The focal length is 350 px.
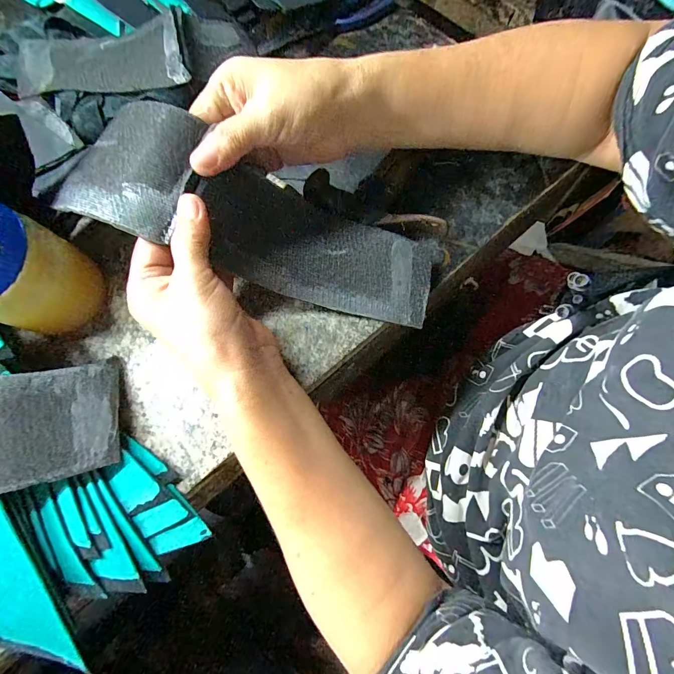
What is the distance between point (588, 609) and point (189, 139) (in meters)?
0.327

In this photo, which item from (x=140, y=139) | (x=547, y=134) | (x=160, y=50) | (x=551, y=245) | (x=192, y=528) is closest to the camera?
(x=140, y=139)

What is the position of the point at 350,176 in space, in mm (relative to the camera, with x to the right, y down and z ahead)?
(12, -151, 329)

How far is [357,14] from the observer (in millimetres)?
364

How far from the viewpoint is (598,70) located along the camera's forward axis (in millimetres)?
235

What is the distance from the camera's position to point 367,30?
36.7 cm

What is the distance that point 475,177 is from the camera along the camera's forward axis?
0.308 meters

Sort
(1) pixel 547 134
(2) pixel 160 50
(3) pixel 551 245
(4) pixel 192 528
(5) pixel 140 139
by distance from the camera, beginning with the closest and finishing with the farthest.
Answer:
(5) pixel 140 139
(4) pixel 192 528
(1) pixel 547 134
(2) pixel 160 50
(3) pixel 551 245

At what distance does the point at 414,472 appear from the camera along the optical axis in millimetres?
392

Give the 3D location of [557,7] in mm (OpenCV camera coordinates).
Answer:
(328, -489, 522)

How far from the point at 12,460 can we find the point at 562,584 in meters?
0.324

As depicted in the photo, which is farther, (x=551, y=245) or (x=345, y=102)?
(x=551, y=245)

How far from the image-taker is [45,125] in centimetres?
32.3

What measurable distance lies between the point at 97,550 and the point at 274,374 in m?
0.164

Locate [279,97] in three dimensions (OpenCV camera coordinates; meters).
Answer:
(-0.034, -0.143, 0.209)

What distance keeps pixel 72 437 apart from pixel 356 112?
0.944 ft

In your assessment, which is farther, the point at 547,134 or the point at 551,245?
the point at 551,245

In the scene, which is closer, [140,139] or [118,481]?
[140,139]

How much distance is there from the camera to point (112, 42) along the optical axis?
36.5cm

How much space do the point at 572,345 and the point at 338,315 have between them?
20.1 cm

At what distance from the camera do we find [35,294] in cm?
24.0

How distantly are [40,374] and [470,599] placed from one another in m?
0.331

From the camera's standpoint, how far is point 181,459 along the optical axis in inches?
10.02
